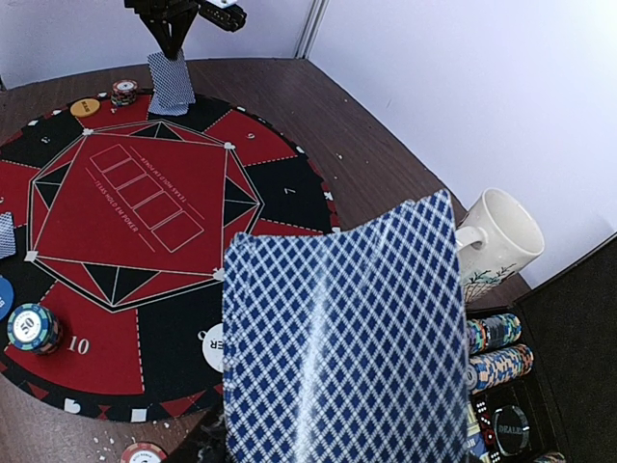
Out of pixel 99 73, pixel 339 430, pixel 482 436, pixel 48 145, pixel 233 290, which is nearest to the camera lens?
pixel 339 430

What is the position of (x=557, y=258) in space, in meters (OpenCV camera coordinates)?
(0.395, 0.047, 0.425)

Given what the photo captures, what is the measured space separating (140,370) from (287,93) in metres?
0.53

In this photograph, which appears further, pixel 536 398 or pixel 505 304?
pixel 505 304

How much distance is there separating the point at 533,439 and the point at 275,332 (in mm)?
392

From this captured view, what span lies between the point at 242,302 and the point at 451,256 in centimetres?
5.5

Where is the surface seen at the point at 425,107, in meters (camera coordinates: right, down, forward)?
(0.211, -0.226, 0.559)

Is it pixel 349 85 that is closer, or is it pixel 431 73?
pixel 431 73

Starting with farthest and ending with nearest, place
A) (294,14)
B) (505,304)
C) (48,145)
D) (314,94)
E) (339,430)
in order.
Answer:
(294,14) → (314,94) → (505,304) → (48,145) → (339,430)

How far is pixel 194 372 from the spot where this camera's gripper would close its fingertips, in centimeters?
19.0

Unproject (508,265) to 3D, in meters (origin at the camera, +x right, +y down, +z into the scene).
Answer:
(0.194, 0.037, 0.284)

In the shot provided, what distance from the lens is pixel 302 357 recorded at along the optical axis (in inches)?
2.92

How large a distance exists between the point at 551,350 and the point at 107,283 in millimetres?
497

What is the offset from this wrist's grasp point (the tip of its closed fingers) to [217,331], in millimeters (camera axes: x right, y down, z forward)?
(-85, 35, 176)

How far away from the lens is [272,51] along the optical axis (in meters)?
0.72

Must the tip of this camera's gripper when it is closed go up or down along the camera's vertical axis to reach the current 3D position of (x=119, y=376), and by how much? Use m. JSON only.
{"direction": "down", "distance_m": 0.065}

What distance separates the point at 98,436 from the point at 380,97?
2.286ft

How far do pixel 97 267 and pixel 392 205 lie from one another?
38.5cm

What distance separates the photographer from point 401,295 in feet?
0.24

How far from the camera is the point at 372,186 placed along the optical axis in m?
0.48

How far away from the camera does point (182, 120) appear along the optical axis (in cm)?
43.9

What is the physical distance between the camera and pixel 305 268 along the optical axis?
0.09m

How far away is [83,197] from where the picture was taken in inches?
11.99

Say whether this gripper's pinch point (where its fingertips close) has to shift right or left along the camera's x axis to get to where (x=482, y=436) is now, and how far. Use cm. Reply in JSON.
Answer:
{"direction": "right", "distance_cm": 16.5}

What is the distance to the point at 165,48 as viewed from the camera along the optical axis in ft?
1.19

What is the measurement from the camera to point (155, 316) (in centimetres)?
25.9

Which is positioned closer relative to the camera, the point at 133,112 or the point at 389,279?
the point at 389,279
